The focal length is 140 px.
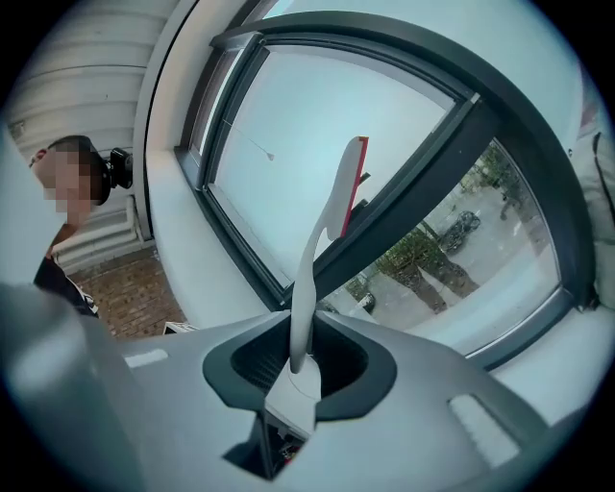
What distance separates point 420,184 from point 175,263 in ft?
2.580

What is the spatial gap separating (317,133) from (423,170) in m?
0.320

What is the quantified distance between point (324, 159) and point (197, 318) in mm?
655

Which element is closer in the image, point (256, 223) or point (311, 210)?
point (311, 210)

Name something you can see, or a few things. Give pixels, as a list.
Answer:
- squeegee (338, 197)

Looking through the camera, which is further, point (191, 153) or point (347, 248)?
point (191, 153)

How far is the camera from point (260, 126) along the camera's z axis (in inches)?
19.43

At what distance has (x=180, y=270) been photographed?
0.437m

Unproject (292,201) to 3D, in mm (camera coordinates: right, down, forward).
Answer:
(-52, -144, 505)

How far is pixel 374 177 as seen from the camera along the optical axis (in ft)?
1.109

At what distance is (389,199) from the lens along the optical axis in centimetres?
27.7

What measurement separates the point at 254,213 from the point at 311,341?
627 millimetres

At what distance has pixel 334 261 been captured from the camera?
1.282 feet

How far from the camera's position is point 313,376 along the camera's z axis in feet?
1.411

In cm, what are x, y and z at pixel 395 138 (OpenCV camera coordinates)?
(22.1, -25.7, 28.5)

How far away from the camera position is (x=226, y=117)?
47.9 cm

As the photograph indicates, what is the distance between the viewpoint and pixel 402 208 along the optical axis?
27.3cm

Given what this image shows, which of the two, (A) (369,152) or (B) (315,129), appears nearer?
(A) (369,152)
